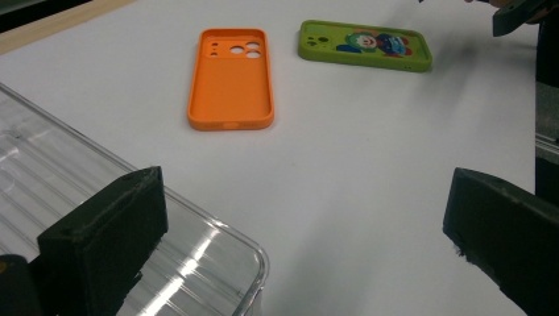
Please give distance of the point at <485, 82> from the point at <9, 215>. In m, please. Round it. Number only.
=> 0.45
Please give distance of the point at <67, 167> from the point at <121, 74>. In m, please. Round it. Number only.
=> 0.12
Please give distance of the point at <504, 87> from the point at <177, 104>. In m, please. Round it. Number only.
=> 0.35
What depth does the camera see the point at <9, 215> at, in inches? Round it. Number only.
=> 7
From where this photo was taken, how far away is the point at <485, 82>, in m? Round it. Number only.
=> 0.32
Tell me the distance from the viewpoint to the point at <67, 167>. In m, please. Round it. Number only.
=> 0.21
